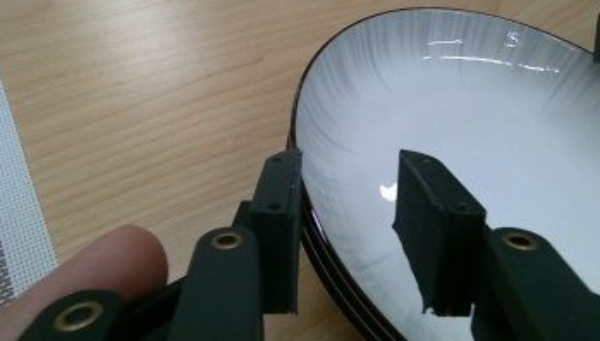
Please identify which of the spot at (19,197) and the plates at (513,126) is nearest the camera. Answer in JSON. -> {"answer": "spot at (19,197)"}
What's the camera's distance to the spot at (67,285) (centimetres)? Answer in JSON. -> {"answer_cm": 6.6}
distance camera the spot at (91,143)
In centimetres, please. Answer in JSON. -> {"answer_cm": 17.2}
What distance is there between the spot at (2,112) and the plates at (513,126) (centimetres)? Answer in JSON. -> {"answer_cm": 24.8}
